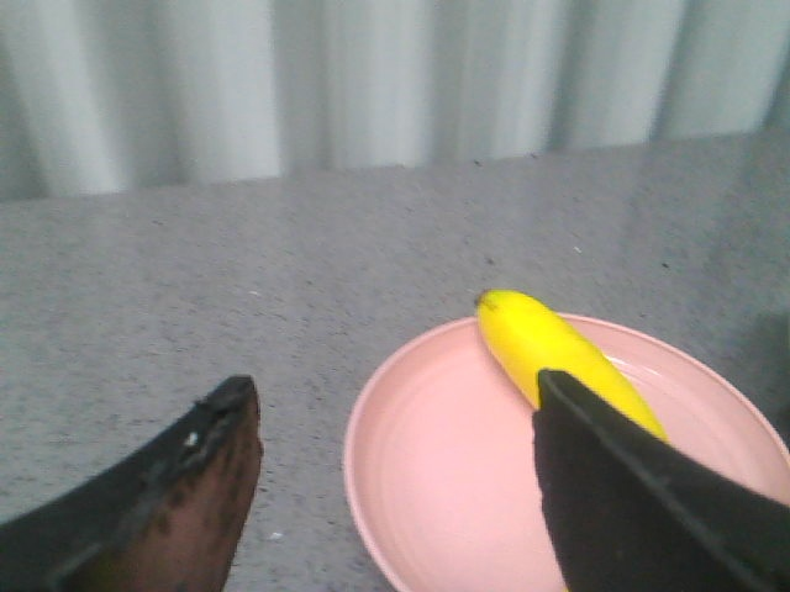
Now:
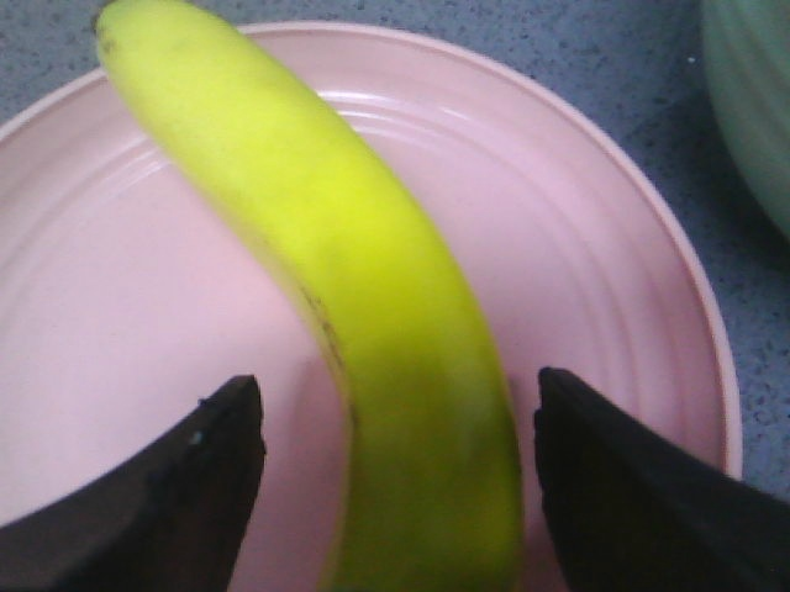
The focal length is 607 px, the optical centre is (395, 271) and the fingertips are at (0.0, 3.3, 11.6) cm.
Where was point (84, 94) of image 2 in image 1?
[461, 328]
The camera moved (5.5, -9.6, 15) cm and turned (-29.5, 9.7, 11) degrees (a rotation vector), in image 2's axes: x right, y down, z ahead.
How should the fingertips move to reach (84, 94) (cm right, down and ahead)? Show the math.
Same point in image 1: (461, 328)
Lens distortion: small
Without the rotation = (461, 328) rotated by (29.5, -9.7, -11) degrees = (335, -4)
Shift in x = 335 - 84 = 251 px
Pixels from centre = 335 - 395 = -60 px
Depth = (focal length × move right - pixels from centre × move ahead) / shift = (607 × 5.5 - (-60) × 15) / 251 = (3338.5 - (-900)) / 251 = 4238.5 / 251 = 16.9 cm
Right of the camera = (x - centre x) × depth / focal length = (84 - 395) × 16.9 / 607 = -8.7 cm
Down from the camera = (y - centre y) × depth / focal length = (94 - 271) × 16.9 / 607 = -4.9 cm
Offset = (right, down, depth) - fingertips = (-8.7, -4.9, 16.9) - (0.0, 3.3, 11.6) = (-8.7, -8.2, 5.3) cm
Between the fingers? no
